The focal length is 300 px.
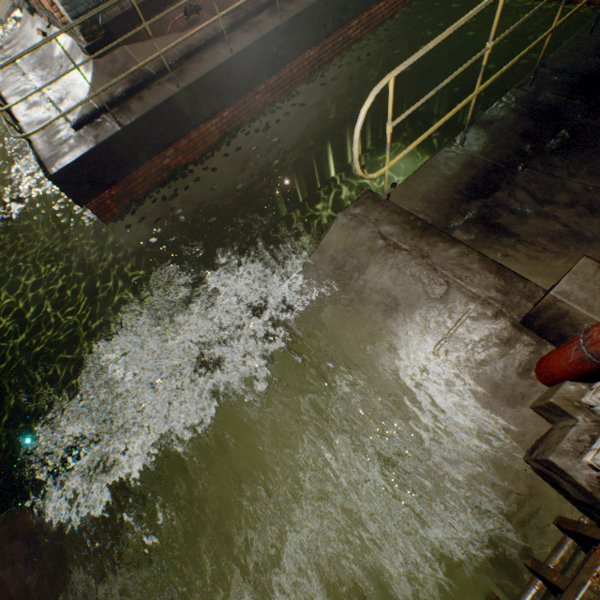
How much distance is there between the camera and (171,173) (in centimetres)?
630

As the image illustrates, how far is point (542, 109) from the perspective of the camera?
339 cm

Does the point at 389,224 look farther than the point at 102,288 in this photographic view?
No

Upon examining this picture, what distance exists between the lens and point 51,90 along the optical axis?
6.46 meters

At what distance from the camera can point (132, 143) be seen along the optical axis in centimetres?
547

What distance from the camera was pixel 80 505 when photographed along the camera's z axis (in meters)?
2.48

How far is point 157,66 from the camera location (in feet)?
19.3

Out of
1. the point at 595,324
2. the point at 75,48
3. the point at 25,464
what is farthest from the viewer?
the point at 75,48

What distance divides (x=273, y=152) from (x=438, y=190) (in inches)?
221

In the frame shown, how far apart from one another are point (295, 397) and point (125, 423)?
25.7 feet

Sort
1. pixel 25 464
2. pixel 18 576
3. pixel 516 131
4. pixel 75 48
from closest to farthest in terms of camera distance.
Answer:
pixel 18 576
pixel 516 131
pixel 25 464
pixel 75 48

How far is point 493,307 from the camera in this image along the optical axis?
2205mm

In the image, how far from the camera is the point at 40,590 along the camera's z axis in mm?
2178

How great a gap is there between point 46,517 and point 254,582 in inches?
70.5

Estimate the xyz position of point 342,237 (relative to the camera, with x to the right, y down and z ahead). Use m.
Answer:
(0.41, -0.60, 2.90)

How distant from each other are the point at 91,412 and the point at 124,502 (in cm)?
809

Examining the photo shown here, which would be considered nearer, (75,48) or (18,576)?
(18,576)

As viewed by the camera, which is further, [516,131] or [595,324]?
[516,131]

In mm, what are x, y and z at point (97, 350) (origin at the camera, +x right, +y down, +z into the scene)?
(-6587, 1635, 9781)

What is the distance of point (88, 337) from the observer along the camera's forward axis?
9.95m

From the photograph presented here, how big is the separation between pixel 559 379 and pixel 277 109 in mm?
7092

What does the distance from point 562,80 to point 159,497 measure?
243 inches

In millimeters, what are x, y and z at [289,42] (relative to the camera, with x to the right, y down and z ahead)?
(-222, -5301, 6180)
